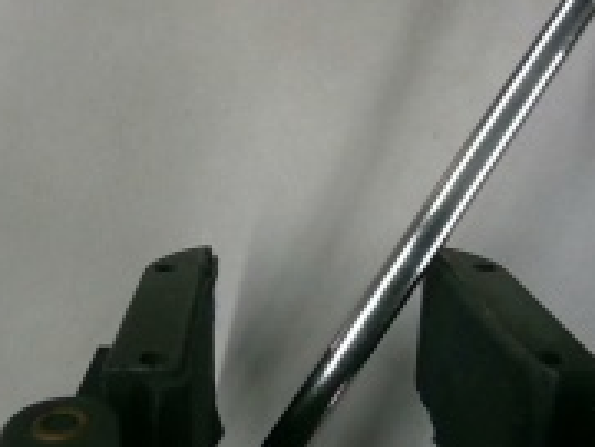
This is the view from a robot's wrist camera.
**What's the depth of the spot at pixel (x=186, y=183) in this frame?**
approx. 4.8 in

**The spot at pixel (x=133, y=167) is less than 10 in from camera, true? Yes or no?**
yes

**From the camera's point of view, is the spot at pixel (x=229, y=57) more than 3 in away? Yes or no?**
yes

